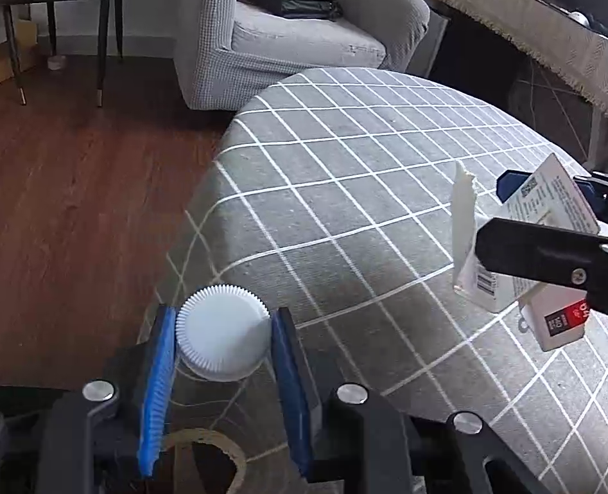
viewer distance to the round grey checked table at pixel (355, 191): 239 millimeters
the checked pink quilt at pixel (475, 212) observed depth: Not in view
the white ribbed bottle cap vs the point at (437, 352) nearer: The white ribbed bottle cap
grey armchair in view: 1
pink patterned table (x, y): Pink patterned table not visible
